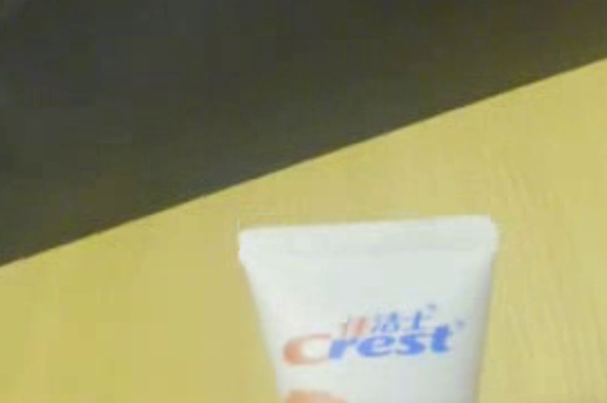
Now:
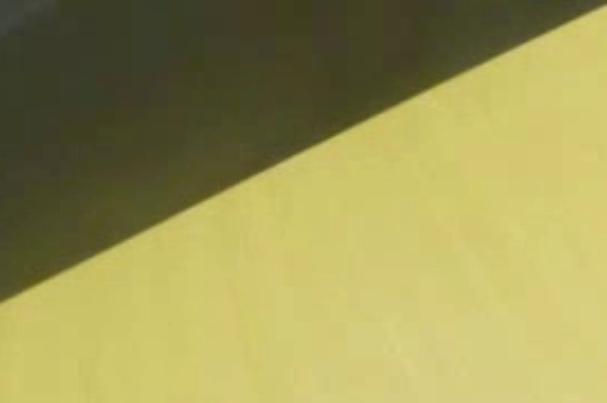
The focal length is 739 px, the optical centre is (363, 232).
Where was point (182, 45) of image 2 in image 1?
out of view
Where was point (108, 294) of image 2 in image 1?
[541, 137]
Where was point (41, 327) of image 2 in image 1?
[440, 171]
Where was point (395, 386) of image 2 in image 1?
out of view
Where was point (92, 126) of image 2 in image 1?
out of view
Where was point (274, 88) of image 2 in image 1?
out of view
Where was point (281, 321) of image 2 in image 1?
out of view
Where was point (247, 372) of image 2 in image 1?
out of view
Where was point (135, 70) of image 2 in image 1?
out of view
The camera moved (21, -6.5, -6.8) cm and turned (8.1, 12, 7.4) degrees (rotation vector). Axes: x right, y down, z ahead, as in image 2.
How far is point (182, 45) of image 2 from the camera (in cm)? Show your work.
Same point in image 1: out of view, so can't triangulate
Depth by eye ≈ 52.6 cm
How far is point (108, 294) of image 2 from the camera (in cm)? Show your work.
Same point in image 1: (541, 137)
Lens distortion: too large to triangulate
Depth by eye ≈ 55.4 cm
